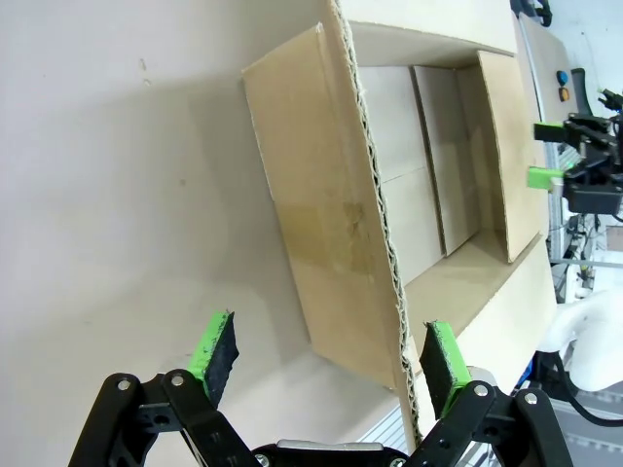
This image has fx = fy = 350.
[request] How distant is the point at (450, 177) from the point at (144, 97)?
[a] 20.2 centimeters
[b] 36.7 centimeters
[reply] b
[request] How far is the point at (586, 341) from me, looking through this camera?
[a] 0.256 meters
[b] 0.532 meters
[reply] b
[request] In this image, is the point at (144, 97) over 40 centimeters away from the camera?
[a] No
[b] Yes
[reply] a
